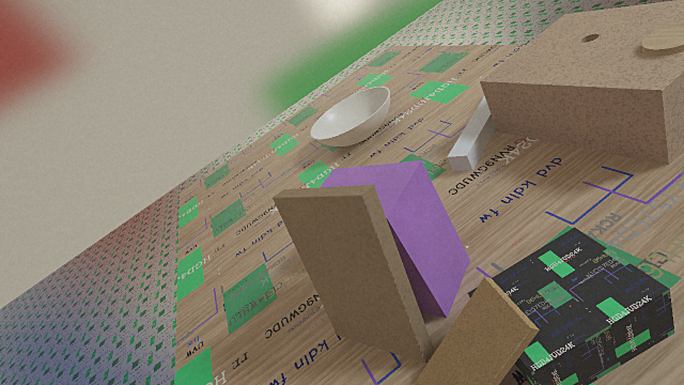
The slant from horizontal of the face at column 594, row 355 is 90°.
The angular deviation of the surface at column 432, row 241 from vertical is 0°.
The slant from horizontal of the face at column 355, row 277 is 76°.
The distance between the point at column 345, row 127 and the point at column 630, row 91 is 19.5 inches.
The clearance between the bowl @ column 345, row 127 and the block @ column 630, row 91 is 7.7 inches.
